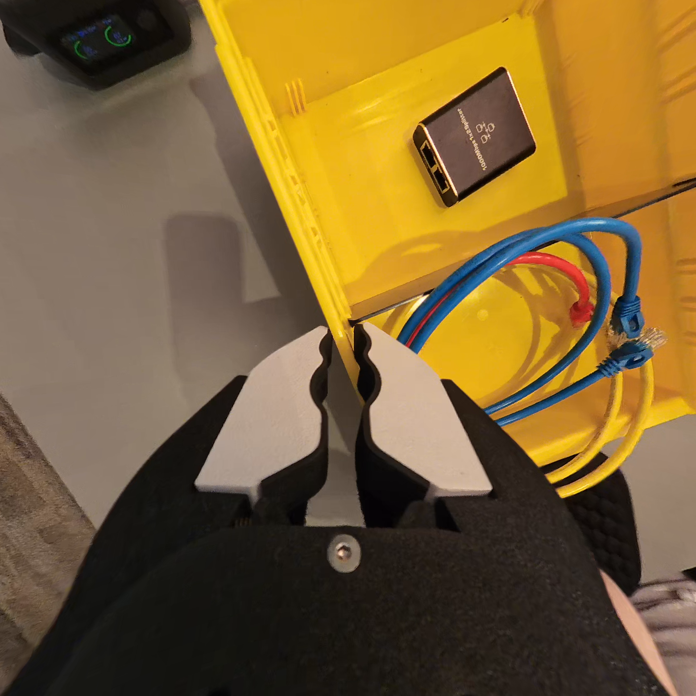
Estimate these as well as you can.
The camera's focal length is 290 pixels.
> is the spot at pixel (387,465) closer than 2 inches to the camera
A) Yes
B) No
B
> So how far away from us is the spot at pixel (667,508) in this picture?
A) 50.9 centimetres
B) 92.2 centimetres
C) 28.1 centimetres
C
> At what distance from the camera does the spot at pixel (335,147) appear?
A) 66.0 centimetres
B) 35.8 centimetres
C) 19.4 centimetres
C
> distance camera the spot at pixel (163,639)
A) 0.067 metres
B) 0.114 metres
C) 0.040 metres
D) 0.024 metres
C
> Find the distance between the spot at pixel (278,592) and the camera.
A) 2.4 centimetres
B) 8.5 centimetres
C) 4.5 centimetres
C
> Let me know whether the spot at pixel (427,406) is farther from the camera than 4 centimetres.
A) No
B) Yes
B
